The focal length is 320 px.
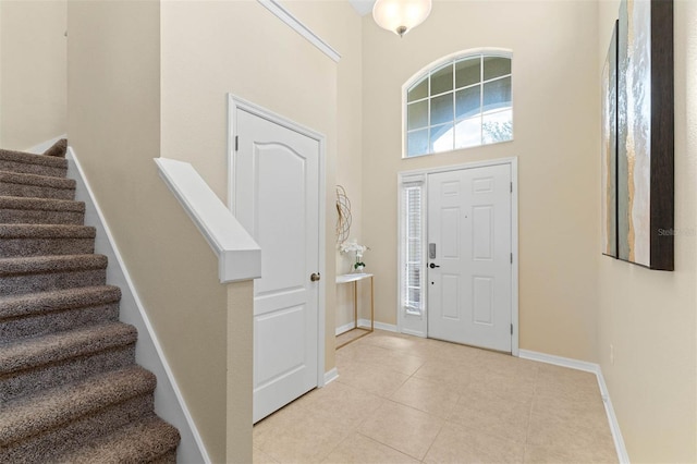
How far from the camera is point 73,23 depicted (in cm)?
230

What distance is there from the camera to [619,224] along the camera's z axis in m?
1.81

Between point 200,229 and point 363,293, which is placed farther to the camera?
point 363,293

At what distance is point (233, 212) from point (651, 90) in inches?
81.3

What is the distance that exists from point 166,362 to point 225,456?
0.51m

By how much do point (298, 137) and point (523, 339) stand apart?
9.76 ft

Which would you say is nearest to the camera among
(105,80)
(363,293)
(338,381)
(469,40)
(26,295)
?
(26,295)

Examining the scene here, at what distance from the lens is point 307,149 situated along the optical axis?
261cm

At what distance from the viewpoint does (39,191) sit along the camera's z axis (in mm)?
2033

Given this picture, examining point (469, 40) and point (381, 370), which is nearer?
point (381, 370)

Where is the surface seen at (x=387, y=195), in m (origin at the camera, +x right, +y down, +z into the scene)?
(0.51, -0.49, 4.29)

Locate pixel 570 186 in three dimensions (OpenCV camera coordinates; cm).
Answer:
(214, -44, 311)

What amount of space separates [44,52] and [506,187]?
16.4 feet

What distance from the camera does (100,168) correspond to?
2000 mm

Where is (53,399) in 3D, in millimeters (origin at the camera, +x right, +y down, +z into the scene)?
(-1131, 642, 1239)

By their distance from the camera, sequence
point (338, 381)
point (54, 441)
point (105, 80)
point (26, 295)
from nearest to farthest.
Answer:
point (54, 441)
point (26, 295)
point (105, 80)
point (338, 381)

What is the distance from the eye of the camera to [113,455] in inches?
46.9

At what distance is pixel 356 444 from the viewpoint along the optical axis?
195 centimetres

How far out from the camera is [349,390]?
8.61 ft

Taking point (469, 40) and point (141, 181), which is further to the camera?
point (469, 40)

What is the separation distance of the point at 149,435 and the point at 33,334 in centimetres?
71

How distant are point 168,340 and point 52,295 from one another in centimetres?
58

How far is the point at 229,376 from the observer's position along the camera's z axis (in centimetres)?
124
